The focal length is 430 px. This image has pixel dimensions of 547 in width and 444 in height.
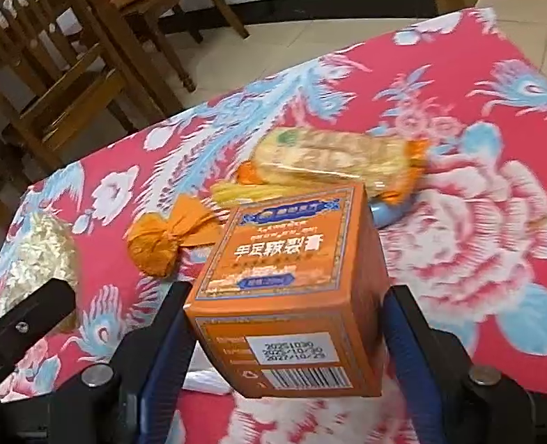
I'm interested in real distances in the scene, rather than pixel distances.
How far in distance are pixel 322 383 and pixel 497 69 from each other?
285 millimetres

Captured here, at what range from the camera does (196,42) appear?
6.696 feet

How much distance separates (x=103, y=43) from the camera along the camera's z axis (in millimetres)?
1080

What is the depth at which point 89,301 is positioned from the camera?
0.317m

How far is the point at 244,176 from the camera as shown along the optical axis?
247 mm

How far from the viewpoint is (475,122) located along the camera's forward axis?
0.858ft

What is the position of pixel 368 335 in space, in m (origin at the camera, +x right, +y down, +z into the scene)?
(0.024, 0.029, 0.104)

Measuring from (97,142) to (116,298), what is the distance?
1.688 m

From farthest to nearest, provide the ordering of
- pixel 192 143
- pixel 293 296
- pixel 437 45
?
pixel 192 143
pixel 437 45
pixel 293 296

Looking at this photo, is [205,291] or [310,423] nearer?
[205,291]

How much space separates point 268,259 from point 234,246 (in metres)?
0.013

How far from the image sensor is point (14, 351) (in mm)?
146

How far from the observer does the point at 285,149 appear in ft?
0.803

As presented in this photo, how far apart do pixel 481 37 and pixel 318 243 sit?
1.023 feet

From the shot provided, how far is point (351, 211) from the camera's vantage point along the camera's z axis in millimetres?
114

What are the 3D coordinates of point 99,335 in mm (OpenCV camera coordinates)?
(-127, 85, 289)

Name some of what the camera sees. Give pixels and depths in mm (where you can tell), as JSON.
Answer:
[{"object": "blue tube", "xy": [383, 210]}, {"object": "biscuit packet", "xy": [331, 154], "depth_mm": 236}, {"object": "orange wrapper", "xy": [164, 241], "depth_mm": 296}, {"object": "orange box", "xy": [296, 294], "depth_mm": 99}]

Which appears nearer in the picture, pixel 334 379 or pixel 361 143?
pixel 334 379
